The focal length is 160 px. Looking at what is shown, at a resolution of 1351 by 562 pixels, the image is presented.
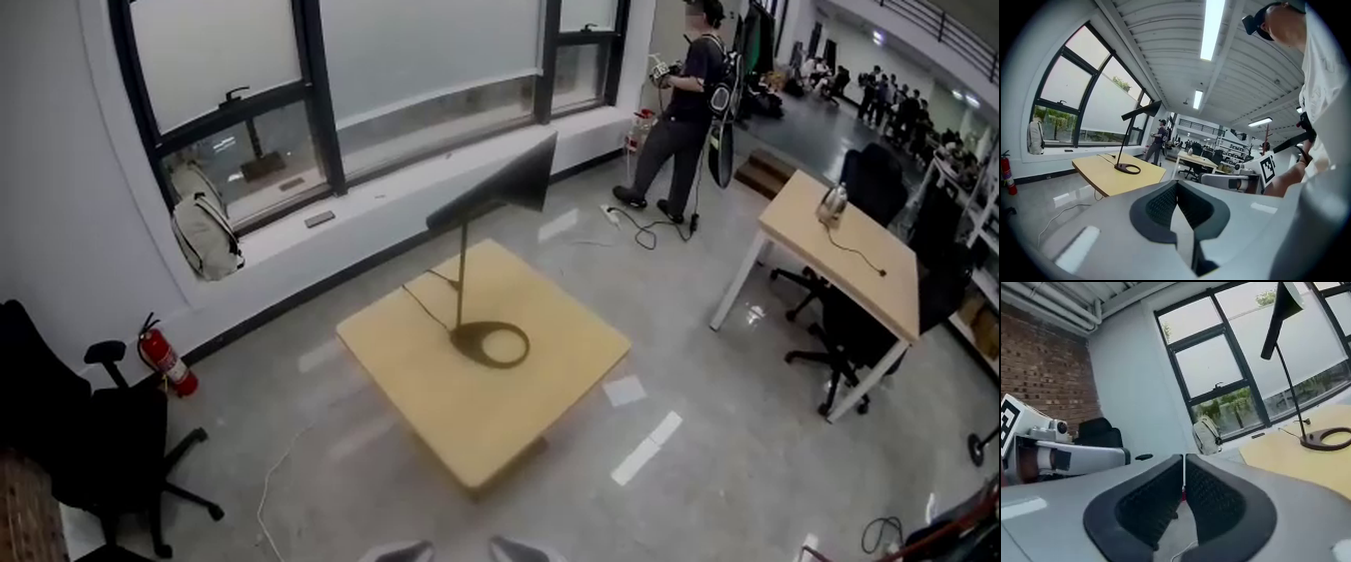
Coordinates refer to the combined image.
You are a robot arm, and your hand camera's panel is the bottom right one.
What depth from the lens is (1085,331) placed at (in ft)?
5.952

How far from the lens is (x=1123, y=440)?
7.218ft

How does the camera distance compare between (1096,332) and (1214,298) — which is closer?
(1214,298)

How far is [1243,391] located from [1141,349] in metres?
1.526

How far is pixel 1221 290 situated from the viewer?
69.26 inches

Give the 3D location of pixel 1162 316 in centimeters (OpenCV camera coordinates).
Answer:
(-24.0, -162.4, 205.5)

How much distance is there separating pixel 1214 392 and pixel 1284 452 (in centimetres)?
157.9

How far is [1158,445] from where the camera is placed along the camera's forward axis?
2.088 meters

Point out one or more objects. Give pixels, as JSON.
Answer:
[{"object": "lamp", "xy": [1326, 440]}]

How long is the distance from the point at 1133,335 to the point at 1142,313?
356 millimetres

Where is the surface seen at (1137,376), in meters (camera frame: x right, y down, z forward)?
(-0.530, -0.595, 2.008)

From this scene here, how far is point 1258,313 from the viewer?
1724mm

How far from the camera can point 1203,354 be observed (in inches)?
79.21

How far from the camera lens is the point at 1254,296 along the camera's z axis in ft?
5.538

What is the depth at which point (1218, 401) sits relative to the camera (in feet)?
6.903

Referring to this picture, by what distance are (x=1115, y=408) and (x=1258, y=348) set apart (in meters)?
2.195
